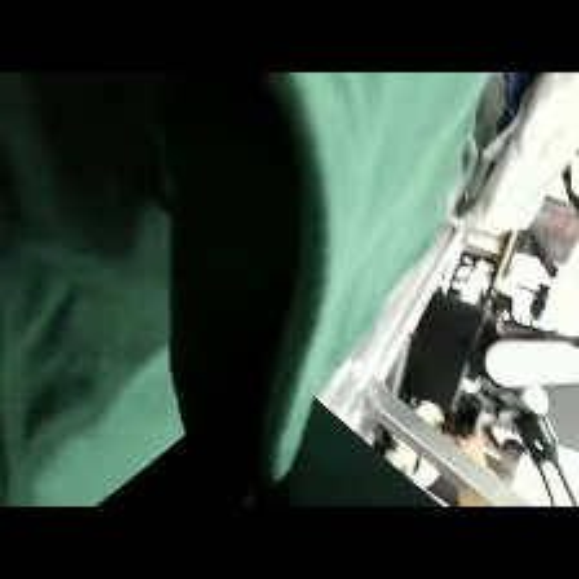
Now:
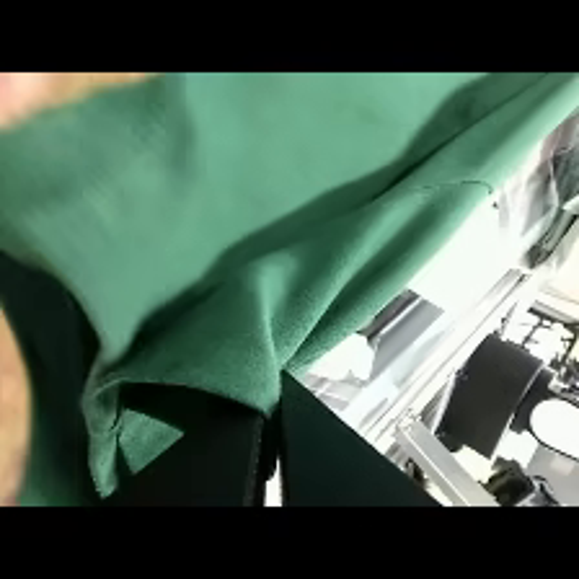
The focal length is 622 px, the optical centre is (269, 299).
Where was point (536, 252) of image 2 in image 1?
[461, 202]
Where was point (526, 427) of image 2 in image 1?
[481, 374]
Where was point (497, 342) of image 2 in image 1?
[442, 299]
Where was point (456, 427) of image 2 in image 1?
[416, 387]
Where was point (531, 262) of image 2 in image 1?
[458, 212]
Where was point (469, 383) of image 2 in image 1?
[422, 342]
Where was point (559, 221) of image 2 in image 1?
[480, 169]
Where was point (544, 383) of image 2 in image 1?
[491, 331]
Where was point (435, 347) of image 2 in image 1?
[388, 314]
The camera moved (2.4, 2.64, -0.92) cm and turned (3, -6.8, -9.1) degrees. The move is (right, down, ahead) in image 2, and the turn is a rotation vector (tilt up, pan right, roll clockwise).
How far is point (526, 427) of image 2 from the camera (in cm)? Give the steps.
Match in image 1: (481, 374)
Lens distortion: small
Corrected for the turn = (481, 374) rotated by (-3, 6.8, 9.1) degrees = (551, 452)
Parallax in x = 551 - 526 = 25 px
Pixels from centre = 551 - 269 = 282 px
Depth = (focal length * move right - pixels from centre * move ahead) / parallax = (622 * 2.4 - 282 * (-0.92)) / 25 = (1492.8 - (-259.44)) / 25 = 1752.24 / 25 = 70.1 cm
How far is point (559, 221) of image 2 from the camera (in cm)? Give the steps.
Match in image 1: (480, 169)
Lens distortion: small
Corrected for the turn = (480, 169) rotated by (-3, 6.8, 9.1) degrees = (580, 239)
Parallax in x = 580 - 559 = 21 px
Pixels from centre = 580 - 269 = 311 px
Depth = (focal length * move right - pixels from centre * move ahead) / parallax = (622 * 2.4 - 311 * (-0.92)) / 21 = (1492.8 - (-286.12)) / 21 = 1778.92 / 21 = 84.7 cm
